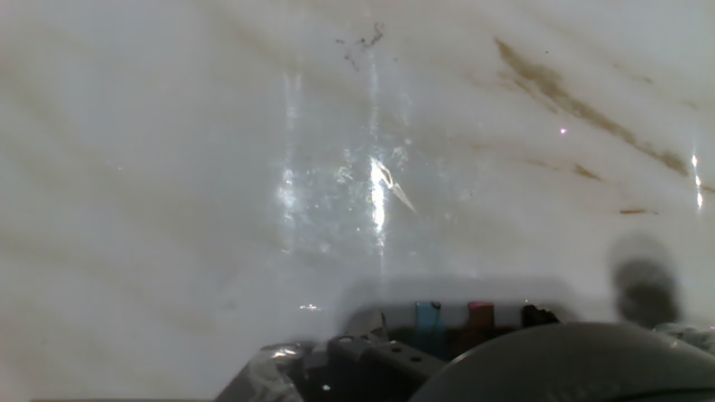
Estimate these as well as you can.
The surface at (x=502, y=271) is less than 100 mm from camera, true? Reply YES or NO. NO
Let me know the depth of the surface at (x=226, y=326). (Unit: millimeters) around 205 mm
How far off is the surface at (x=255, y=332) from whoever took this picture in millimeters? around 205 mm
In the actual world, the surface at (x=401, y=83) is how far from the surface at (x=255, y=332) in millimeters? around 120 mm
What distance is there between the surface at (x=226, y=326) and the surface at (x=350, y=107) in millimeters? around 104 mm
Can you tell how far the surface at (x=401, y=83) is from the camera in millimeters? around 216 mm
